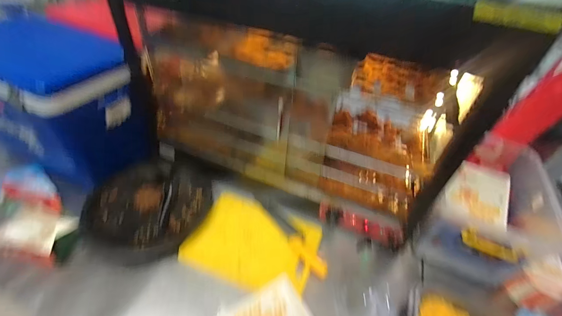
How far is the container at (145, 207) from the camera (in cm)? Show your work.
Opposite edges: (82, 211), (209, 211)
Actual size ≈ 38.3 cm
Apparent size = 209 − 82 = 127 px
Focal length ≈ 270 px
Distance from the camera = focal length × actual size / apparent size = 270 × 38.3 / 127 = 81.4 cm
